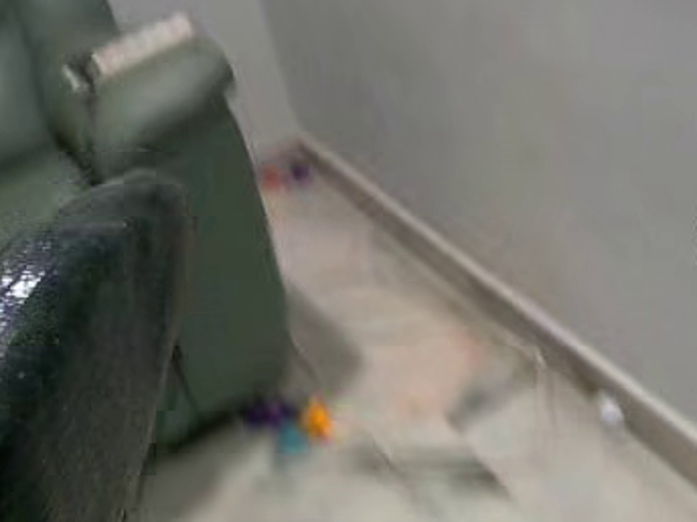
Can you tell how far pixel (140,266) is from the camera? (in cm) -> 8.3 cm
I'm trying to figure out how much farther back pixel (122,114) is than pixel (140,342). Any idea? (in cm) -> 96.1 cm
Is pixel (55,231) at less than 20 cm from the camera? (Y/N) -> Y
